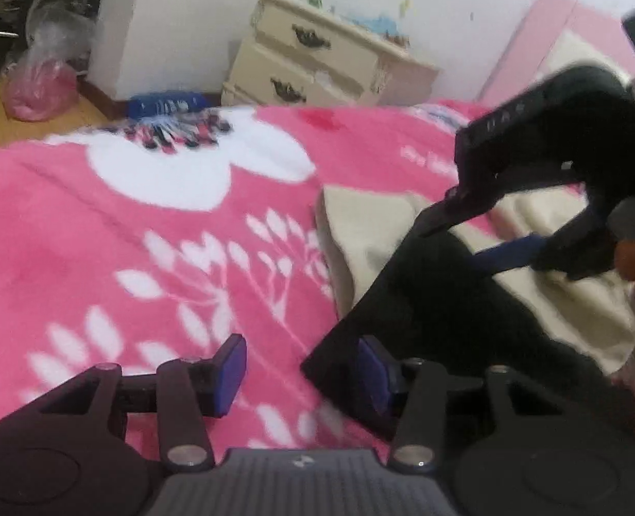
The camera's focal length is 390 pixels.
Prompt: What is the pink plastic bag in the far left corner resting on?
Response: The wooden-looking floor

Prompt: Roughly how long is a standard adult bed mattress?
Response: A standard adult mattress is usually about 1.9 to 2 metres long.

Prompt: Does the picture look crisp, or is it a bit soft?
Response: It looks a bit soft and blurry, with little fine detail.

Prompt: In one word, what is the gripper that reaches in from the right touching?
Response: Cloth

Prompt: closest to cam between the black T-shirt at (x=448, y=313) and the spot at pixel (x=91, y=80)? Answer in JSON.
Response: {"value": "black T-shirt at (x=448, y=313)"}

